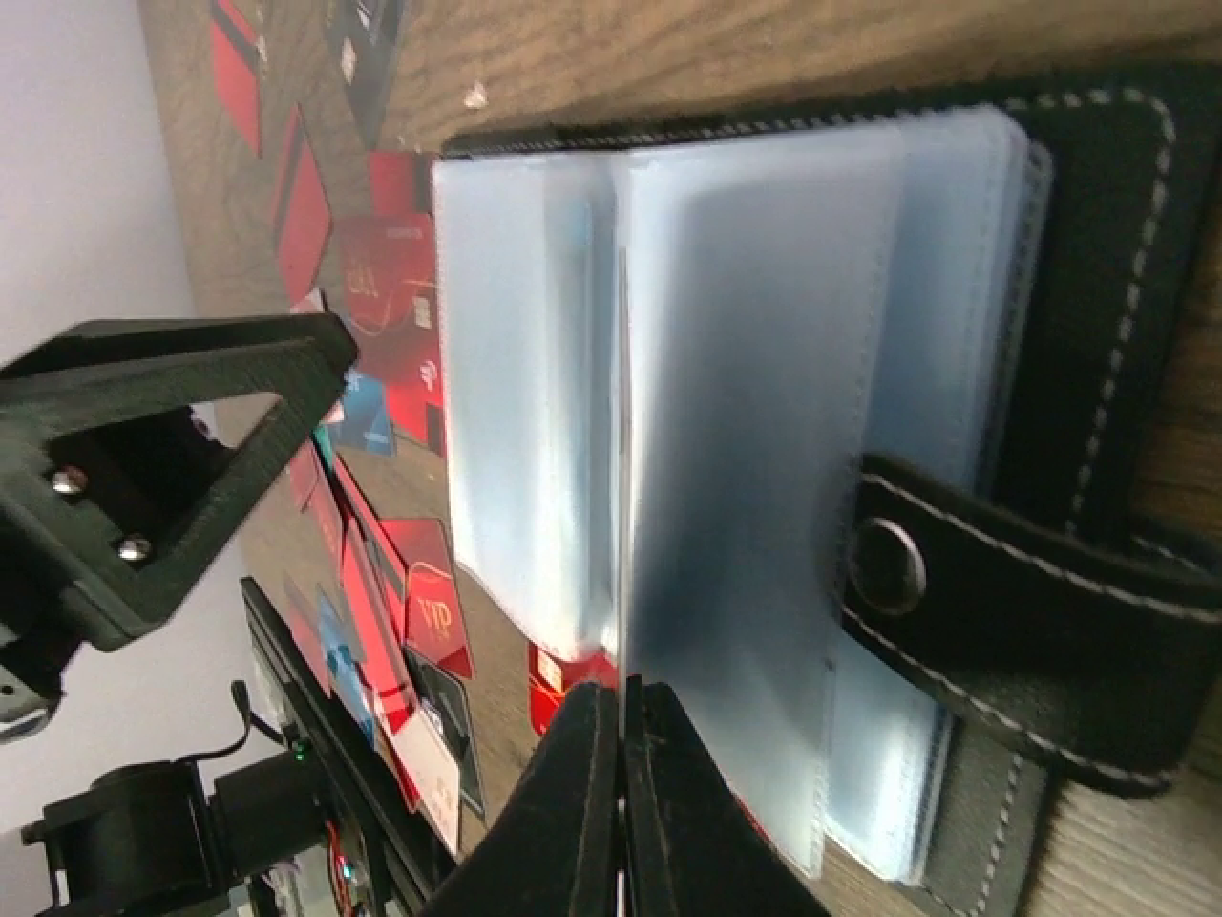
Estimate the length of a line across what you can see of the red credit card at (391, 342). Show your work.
Actual size ≈ 6.7 cm
Edge pixels: (384, 219), (396, 425)
Apparent size = √((396 - 384)² + (425 - 219)²) = 206 px
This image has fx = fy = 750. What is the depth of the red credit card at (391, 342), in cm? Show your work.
Distance = focal length · actual size / apparent size = 750 · 6.7 / 206 = 24.4 cm
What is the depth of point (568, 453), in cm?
14.0
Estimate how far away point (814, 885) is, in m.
0.126
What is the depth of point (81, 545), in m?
0.172
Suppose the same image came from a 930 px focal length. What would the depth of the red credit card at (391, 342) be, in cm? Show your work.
Distance = focal length · actual size / apparent size = 930 · 6.7 / 206 = 30.2 cm
